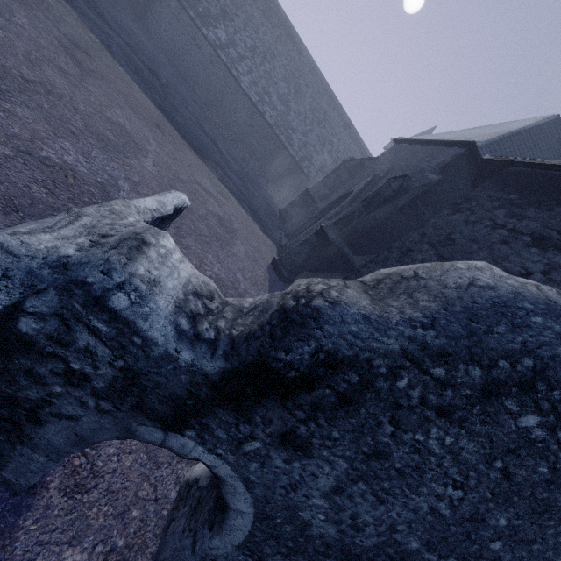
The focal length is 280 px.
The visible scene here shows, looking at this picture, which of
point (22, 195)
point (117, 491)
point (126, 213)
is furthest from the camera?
point (22, 195)

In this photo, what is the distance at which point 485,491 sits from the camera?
5.94 ft

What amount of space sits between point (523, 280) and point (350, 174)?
15.3 metres

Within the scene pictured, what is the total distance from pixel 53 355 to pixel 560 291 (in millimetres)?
2887

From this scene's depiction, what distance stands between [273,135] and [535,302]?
23.6 meters

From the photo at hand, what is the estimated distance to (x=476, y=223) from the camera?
22.5 ft

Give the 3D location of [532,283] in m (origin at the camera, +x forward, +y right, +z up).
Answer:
(1.72, 1.54, -0.02)

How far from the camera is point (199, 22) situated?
1909 cm

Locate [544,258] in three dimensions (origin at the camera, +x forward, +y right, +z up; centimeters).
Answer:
(498, 469, 40)

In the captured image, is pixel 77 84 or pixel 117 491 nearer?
pixel 117 491

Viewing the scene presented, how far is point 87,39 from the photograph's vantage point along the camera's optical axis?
8703 mm

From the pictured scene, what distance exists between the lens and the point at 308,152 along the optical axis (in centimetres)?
2347

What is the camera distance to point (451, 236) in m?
7.11

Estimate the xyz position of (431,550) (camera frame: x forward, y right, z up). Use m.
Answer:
(2.08, 1.12, -2.00)

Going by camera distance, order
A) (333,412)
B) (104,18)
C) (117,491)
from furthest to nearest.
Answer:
(104,18) → (117,491) → (333,412)

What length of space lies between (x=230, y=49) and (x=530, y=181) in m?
22.0

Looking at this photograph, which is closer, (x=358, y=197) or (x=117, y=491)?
(x=117, y=491)

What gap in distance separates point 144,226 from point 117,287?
607mm

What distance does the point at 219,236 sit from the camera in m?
8.07

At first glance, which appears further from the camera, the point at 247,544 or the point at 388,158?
the point at 388,158

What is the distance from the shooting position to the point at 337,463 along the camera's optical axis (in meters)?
1.81

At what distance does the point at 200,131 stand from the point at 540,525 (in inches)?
636

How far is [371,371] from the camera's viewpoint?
59.3 inches
